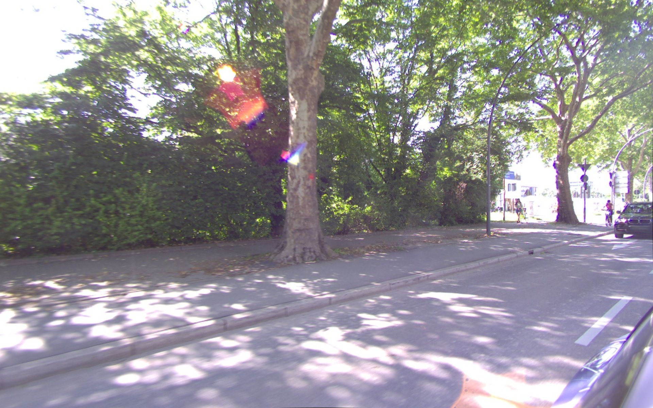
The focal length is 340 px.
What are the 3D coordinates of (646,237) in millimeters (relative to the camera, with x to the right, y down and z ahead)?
(14851, 1651, 15449)

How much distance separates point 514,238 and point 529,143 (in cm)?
2008

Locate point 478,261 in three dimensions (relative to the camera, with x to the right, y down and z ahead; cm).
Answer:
(392, 148, 850)

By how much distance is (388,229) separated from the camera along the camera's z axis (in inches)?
631

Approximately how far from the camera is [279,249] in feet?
26.7

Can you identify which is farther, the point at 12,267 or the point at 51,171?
the point at 51,171

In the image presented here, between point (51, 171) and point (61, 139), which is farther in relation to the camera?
point (61, 139)

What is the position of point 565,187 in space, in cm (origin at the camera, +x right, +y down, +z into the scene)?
(1662, -83, 2309)

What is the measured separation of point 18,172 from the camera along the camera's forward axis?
24.1ft

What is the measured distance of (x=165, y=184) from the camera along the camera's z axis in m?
9.30

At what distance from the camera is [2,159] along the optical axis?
8090 mm

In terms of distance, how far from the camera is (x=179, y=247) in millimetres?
9465

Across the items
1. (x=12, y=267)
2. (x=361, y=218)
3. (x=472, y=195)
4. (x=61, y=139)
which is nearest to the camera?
(x=12, y=267)

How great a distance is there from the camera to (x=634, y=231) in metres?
15.5

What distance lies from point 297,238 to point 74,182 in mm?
5333

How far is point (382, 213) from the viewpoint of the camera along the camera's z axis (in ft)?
52.1

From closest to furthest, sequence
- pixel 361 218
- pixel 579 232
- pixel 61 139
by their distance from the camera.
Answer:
pixel 61 139
pixel 361 218
pixel 579 232

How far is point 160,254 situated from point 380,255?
5.66m

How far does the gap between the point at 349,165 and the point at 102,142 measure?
8.52m

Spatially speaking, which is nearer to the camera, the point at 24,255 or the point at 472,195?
the point at 24,255

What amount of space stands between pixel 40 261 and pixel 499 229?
18.4m

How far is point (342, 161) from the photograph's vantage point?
13.7 meters

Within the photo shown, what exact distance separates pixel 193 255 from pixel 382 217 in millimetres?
9402
